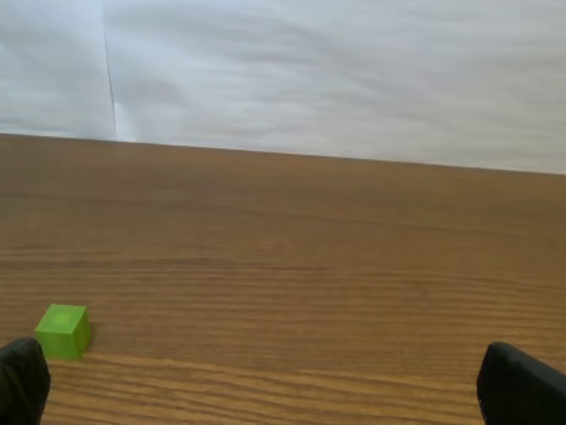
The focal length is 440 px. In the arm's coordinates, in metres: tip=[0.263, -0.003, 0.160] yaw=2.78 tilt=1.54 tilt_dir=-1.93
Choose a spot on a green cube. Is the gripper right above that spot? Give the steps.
Green cube: at (64, 329)
Spot straight below the gripper: below the image
Offset right in the image ≈ -0.130 m
Offset up in the image ≈ 0.153 m
Image right, in the arm's axes = (cos(yaw), sin(yaw)) = (cos(2.78), sin(2.78)) = (-0.935, 0.354)
Image up, in the arm's axes = (-sin(yaw), cos(yaw)) = (-0.354, -0.935)
Move = offset right × image right + offset up × image up = -0.130 × (-0.935, 0.354) + 0.153 × (-0.354, -0.935) = (0.067, -0.189) m
New position = tip + move = (0.263, -0.003) + (0.067, -0.189) = (0.330, -0.192) m
Length of the move = √(0.067² + (-0.189)²) = 0.201 m
Lined up (within 0.02 m)? 0.201 ≥ 0.02, so no
